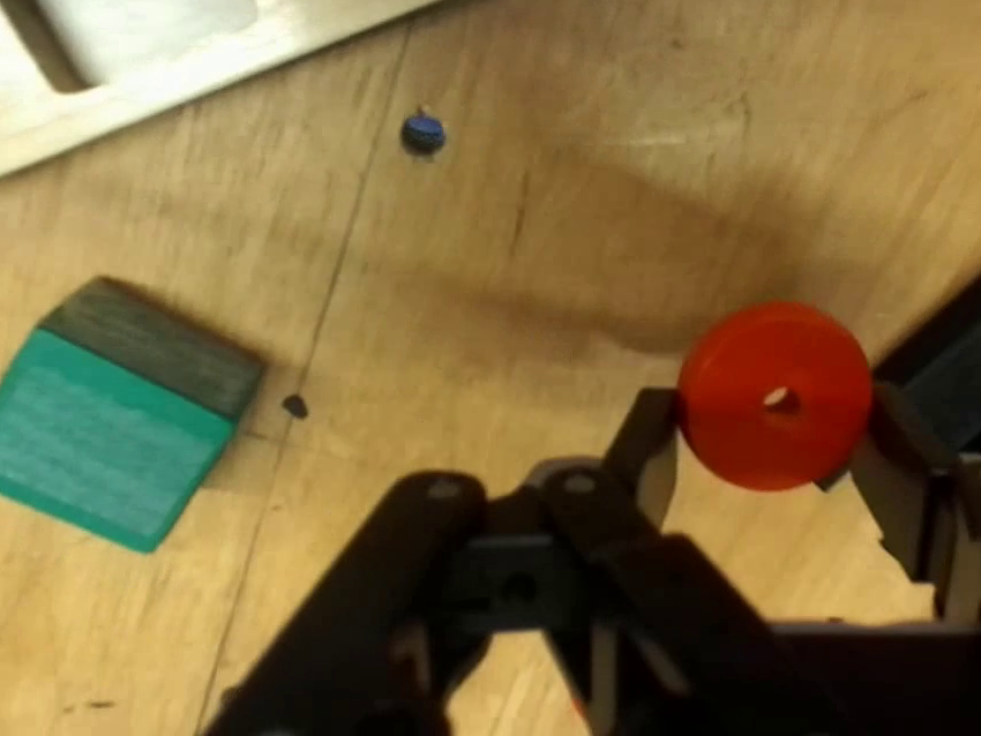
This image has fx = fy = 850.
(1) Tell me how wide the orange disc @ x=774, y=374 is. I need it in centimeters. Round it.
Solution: About 4 cm, judging by the image.
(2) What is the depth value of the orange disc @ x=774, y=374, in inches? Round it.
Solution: 6 in, roughly.
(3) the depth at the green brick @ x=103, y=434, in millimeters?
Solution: Its depth is about 164 mm.
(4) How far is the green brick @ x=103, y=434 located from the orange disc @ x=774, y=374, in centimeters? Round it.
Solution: Best guess: 13 cm.
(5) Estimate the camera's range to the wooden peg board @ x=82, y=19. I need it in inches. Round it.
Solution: 6 in from the camera.
